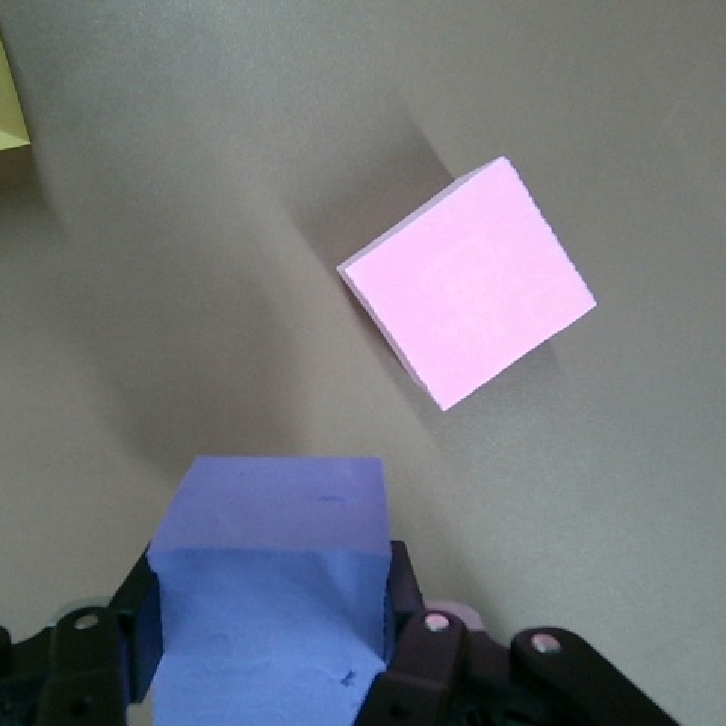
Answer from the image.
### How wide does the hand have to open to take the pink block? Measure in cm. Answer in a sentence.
A gripper closing on the pink block needs an opening of about 6.4 centimeters.

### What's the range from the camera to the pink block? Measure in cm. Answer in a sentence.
Looking through the camera, the pink block is about 19.4 centimeters away.

